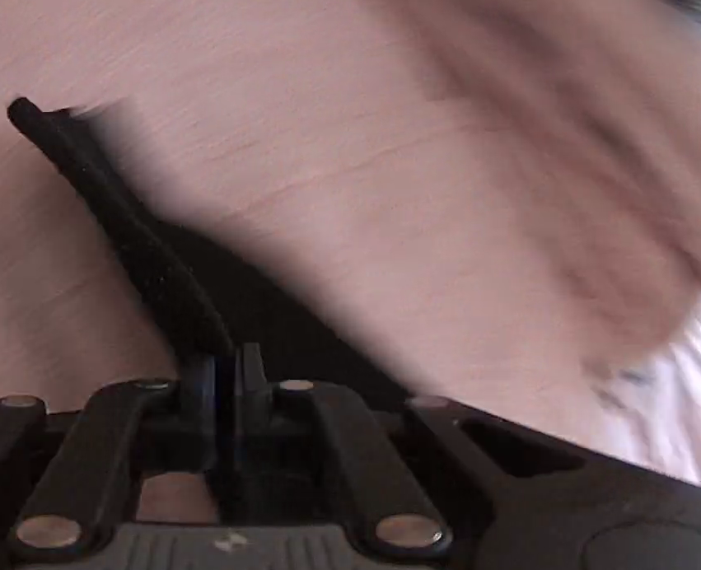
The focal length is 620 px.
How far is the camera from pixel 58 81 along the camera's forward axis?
217 millimetres

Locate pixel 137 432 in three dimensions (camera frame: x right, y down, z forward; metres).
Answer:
(-0.031, 0.023, 0.089)

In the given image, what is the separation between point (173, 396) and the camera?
0.106 meters

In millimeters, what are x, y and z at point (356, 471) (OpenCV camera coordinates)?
(1, 24, 78)

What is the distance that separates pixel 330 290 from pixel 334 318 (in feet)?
0.043

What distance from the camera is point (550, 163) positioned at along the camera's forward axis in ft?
1.262

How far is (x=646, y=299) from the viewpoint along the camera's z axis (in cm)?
36.2

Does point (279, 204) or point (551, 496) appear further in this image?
point (279, 204)

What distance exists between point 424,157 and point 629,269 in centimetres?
15.0

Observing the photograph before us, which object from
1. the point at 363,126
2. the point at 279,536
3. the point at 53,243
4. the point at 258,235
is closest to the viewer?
the point at 279,536

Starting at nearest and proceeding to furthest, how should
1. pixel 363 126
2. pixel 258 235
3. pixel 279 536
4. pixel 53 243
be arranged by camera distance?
pixel 279 536, pixel 53 243, pixel 258 235, pixel 363 126

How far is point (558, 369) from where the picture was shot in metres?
0.338

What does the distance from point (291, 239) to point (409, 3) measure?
0.235 metres

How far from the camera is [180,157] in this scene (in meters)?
0.238

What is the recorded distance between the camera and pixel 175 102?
9.89 inches

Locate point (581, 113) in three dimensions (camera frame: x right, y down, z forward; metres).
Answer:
(0.153, -0.105, 0.372)

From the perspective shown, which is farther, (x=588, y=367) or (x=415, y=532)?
(x=588, y=367)

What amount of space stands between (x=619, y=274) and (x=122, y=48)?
312 millimetres

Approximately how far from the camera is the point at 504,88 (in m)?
0.388

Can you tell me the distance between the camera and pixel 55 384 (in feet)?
0.543

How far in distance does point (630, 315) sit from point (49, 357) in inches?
12.92

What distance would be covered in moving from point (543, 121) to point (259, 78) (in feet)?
0.636

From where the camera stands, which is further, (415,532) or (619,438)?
(619,438)
